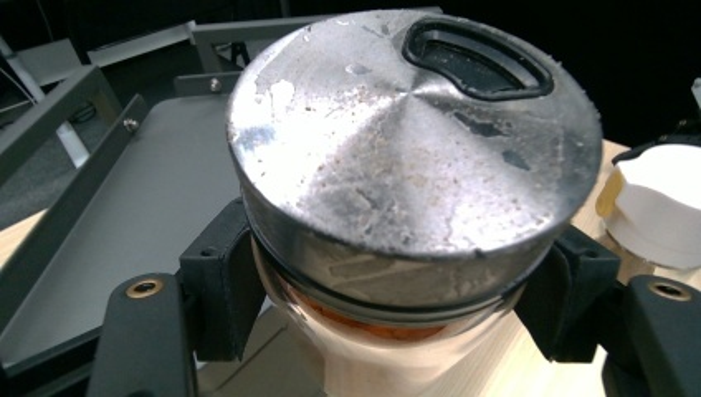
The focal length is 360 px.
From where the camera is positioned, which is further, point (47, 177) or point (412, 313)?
point (47, 177)

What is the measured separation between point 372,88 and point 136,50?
1.980 metres

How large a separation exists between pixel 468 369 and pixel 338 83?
9.17 inches

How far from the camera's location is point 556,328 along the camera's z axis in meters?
0.074

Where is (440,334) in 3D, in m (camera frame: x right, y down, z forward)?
(0.016, 0.024, 0.062)

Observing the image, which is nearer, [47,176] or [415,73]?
[415,73]

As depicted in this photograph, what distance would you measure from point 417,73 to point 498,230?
0.105 ft

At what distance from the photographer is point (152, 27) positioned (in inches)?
40.68

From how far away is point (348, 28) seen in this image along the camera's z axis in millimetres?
71

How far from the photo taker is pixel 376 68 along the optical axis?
0.209ft

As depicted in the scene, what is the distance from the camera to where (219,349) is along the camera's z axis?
0.241ft

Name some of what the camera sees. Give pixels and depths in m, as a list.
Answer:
- worn metal lid [414,131]: 0.055 m

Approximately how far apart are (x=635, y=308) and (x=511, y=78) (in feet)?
0.147

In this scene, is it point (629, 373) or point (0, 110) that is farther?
point (0, 110)

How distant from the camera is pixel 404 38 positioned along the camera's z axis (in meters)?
0.069

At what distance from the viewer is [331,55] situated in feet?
0.216

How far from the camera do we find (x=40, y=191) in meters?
1.763

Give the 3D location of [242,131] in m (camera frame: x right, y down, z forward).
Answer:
(-0.017, -0.010, 0.055)
